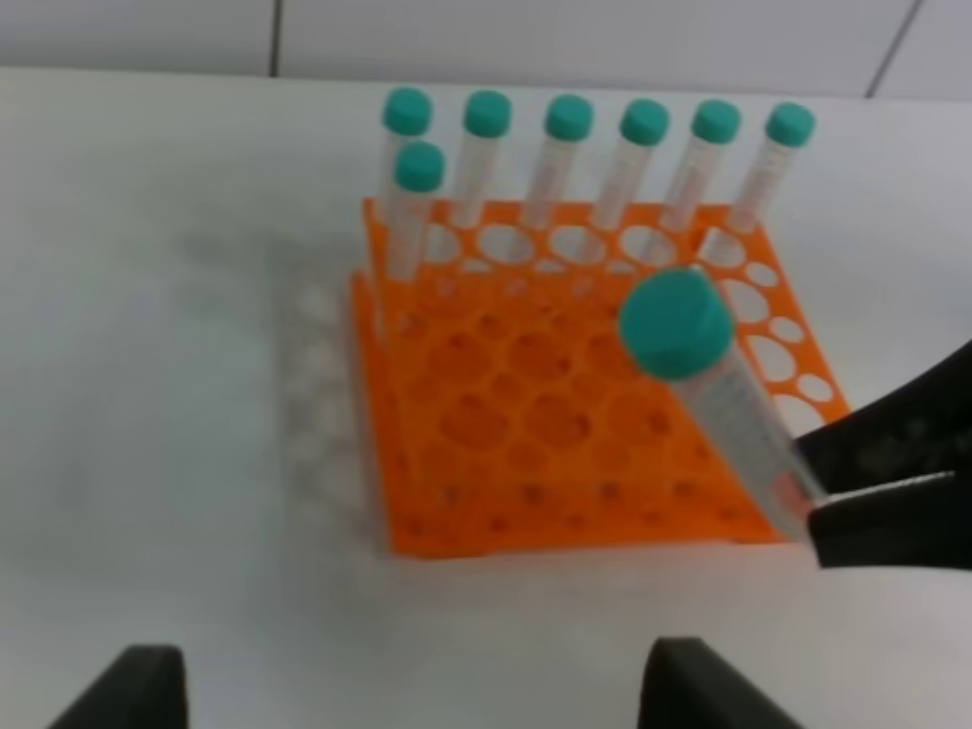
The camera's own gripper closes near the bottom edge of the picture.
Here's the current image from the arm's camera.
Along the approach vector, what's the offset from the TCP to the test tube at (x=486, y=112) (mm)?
407 millimeters
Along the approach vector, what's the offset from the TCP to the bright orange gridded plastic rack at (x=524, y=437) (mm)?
325 millimeters
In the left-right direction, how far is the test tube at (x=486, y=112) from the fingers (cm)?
right by 4.3 centimeters
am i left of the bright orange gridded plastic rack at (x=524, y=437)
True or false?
true
